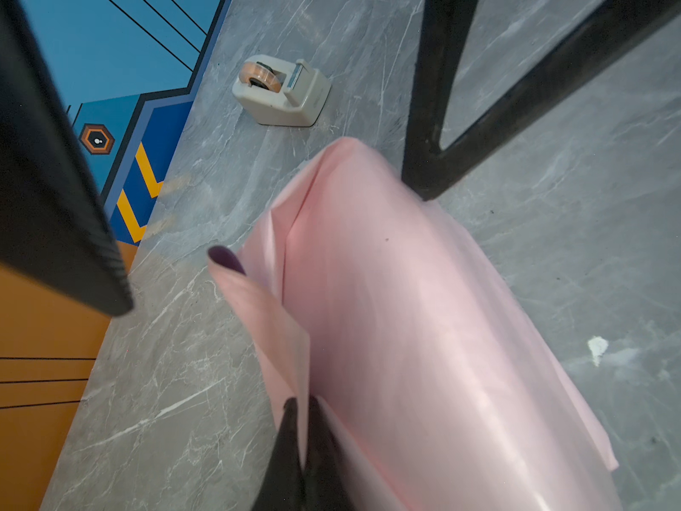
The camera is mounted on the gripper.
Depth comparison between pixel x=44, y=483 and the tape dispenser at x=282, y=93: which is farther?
Pixel x=44, y=483

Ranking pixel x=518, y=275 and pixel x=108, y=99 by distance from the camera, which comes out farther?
Pixel x=108, y=99

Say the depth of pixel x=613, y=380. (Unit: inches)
6.5 inches

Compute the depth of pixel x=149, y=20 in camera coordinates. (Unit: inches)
17.0 inches

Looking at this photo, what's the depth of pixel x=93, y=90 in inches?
15.4 inches

